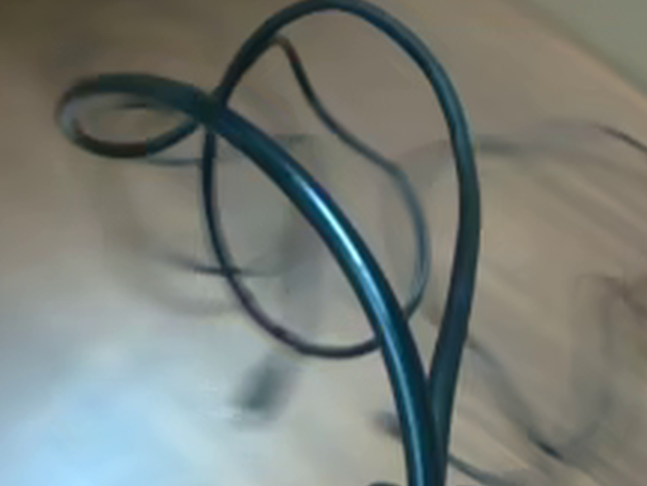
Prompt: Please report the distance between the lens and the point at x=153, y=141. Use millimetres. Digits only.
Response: 595

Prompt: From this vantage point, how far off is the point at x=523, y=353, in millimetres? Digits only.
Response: 535

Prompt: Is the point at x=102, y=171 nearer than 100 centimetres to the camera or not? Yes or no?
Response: Yes.

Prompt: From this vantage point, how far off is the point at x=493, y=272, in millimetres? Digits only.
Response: 563

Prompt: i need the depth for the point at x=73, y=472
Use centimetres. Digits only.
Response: 48.6

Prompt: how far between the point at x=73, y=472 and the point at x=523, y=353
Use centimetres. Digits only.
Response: 24.1

